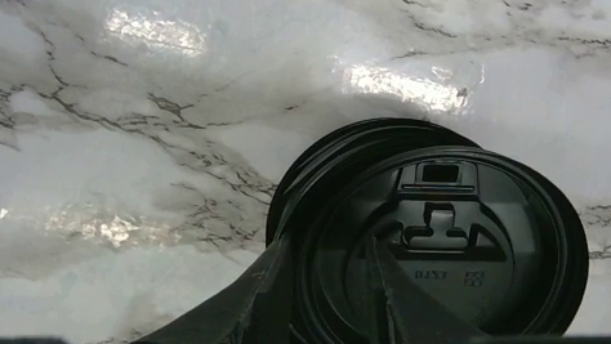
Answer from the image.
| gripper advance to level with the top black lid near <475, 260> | 0.6 inches. |
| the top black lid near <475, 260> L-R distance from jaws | Right by 2.0 inches. |
